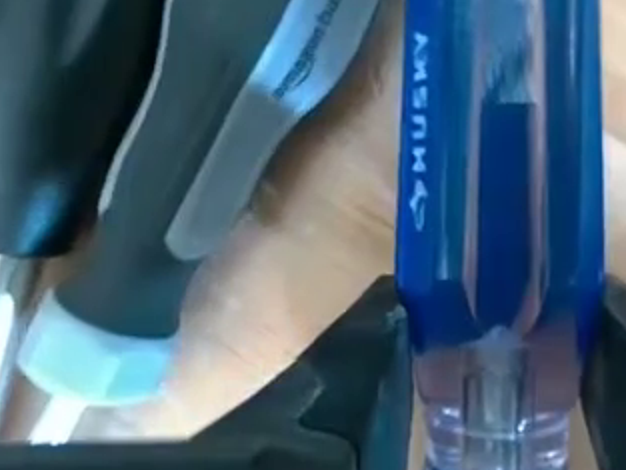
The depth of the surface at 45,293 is 11.9 centimeters.
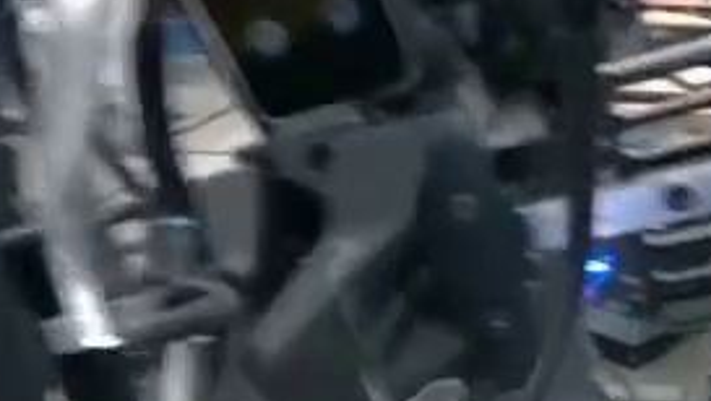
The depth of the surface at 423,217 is 15.6 centimeters.
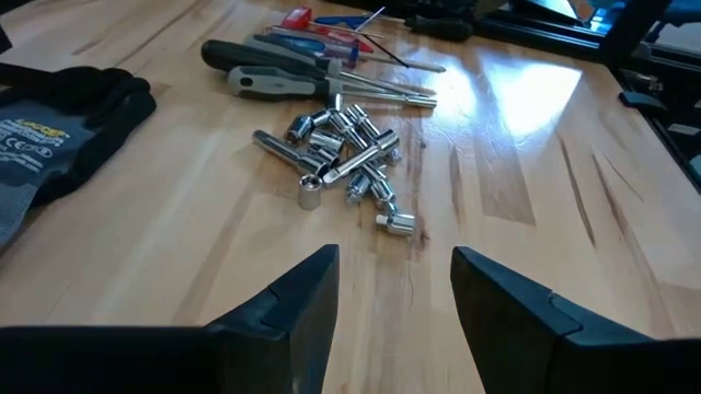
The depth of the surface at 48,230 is 21.4 centimeters.
